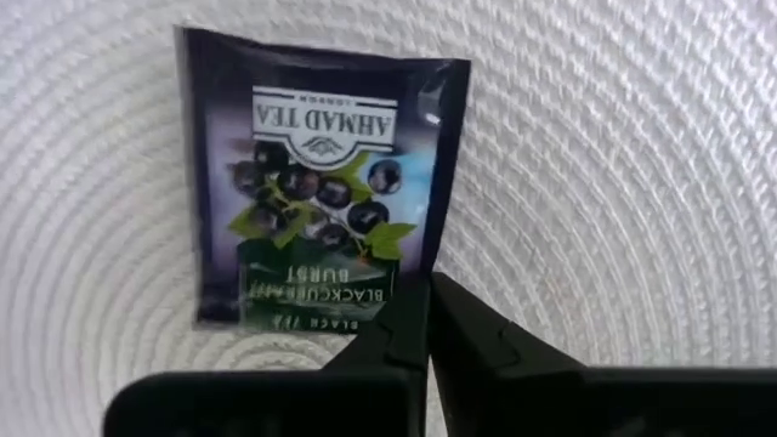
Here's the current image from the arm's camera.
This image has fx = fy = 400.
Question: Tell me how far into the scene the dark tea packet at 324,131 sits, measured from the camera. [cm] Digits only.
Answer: 9.2

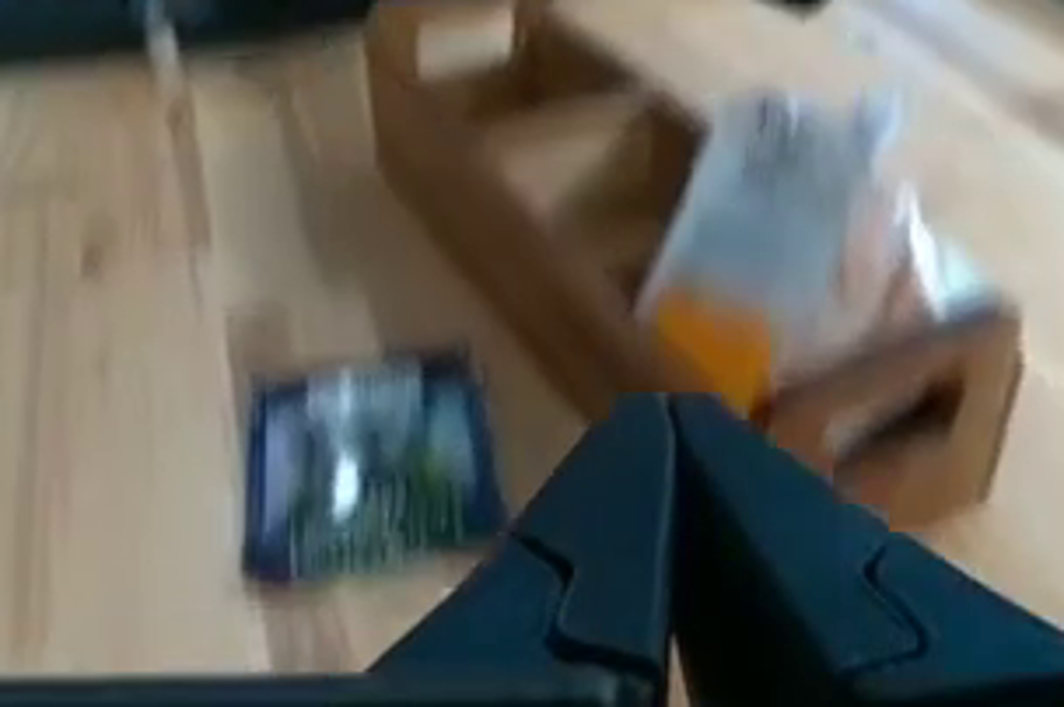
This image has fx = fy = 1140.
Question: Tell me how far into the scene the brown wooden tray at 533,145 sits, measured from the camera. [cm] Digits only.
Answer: 36.2

